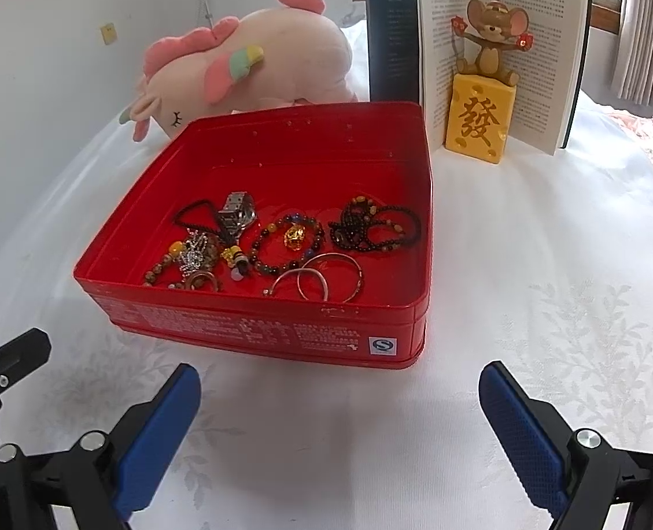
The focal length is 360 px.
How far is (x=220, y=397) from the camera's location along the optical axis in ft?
0.70

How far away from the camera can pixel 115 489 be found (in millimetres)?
57

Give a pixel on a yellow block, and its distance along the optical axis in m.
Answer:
(482, 102), 0.307 m

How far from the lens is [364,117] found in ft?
1.06

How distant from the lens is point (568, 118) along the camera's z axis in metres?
0.32

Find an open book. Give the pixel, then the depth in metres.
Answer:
[553,73], 0.279 metres

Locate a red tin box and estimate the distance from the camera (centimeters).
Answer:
[253, 322], 19.7 centimeters

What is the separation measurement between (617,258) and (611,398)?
133 millimetres

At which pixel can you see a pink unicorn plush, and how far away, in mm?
[247, 62], 348 mm

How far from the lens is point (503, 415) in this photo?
0.09 meters

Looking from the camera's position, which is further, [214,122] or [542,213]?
[214,122]

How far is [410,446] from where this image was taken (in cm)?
17.7

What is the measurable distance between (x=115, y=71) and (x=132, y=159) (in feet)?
3.83

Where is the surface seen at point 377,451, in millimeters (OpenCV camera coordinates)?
(28, 105, 178)

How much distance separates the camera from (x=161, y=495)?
17.0 cm

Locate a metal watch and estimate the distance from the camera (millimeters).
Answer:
(236, 210), 302 millimeters

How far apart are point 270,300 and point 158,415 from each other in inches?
3.88

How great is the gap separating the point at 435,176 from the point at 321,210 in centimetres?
11.9

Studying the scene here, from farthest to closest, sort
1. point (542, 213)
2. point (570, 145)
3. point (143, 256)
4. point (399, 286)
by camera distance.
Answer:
point (570, 145), point (143, 256), point (542, 213), point (399, 286)

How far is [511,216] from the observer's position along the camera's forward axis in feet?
0.93

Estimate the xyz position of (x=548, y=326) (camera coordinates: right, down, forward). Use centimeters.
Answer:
(15.1, 4.3, 20.7)

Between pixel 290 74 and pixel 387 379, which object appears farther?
pixel 290 74
